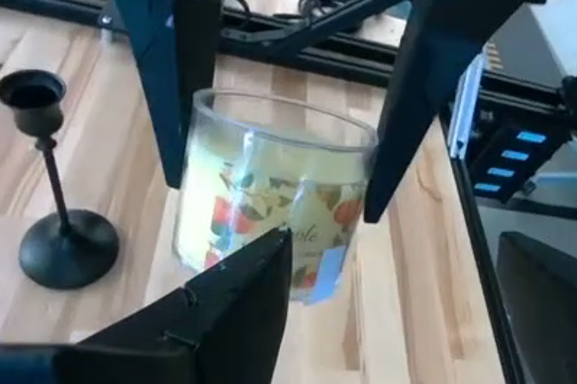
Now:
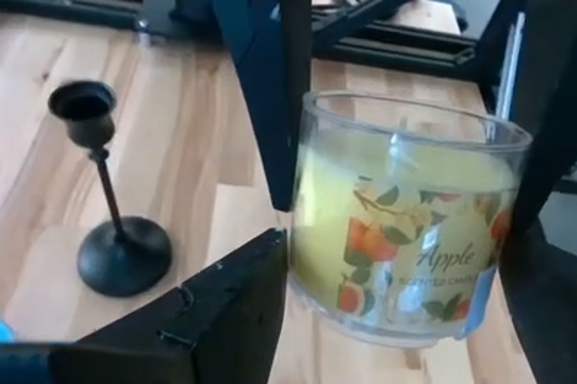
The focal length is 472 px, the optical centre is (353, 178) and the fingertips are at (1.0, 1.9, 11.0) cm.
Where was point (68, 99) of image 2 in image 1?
[16, 87]
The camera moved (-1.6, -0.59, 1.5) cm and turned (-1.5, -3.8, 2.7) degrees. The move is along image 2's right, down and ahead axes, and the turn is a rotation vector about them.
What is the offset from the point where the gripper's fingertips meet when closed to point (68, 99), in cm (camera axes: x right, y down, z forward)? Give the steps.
In image 1: (16, 87)
Lens distortion: small, but there's too little parallax to triangulate reliably
Depth by eye ~ 25.0 cm
Right of the camera = (x - centre x) * depth / focal length = (68 - 353) * 25.0 / 472 = -15.1 cm
Down from the camera = (y - centre y) * depth / focal length = (99 - 178) * 25.0 / 472 = -4.2 cm
Offset = (right, down, depth) - fingertips = (-15.1, -4.2, 25.0) - (1.0, 1.9, 11.0) = (-16.1, -6.1, 14.0) cm
Between the fingers? no
